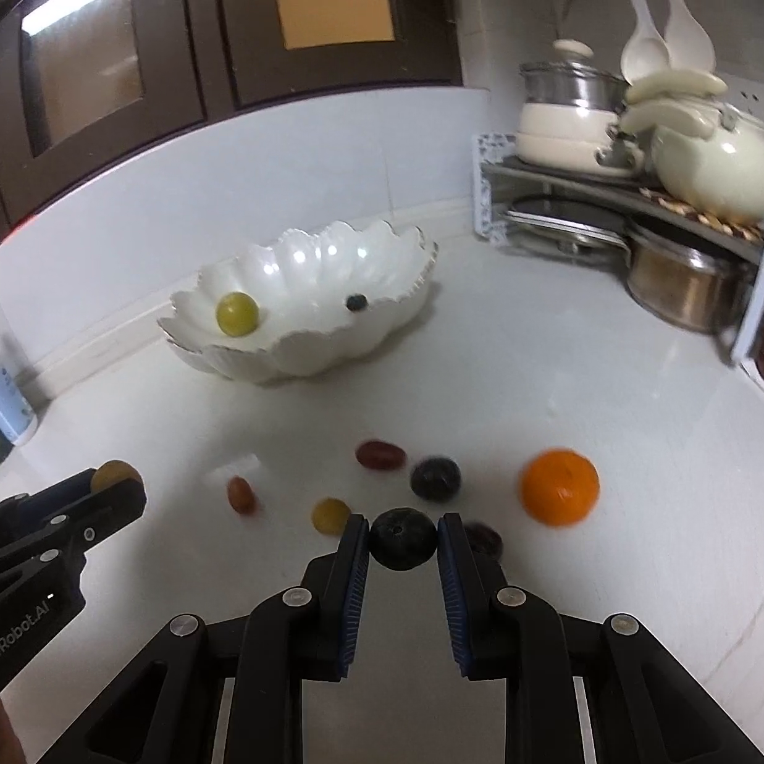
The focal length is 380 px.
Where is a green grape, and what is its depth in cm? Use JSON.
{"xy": [237, 314], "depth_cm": 35.3}
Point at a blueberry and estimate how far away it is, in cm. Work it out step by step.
Position in the image: (402, 533)
Edges: (402, 507), (402, 570)
Apparent span = 570 - 507 = 63 px
Physical span ≈ 2.0 cm
Depth = focal length × physical span / apparent span = 380 × 2.0 / 63 = 12.1 cm
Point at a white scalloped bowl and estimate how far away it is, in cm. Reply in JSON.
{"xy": [299, 280], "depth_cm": 43.5}
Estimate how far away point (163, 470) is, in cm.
26.3
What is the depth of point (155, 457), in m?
0.27
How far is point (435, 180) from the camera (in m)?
0.48
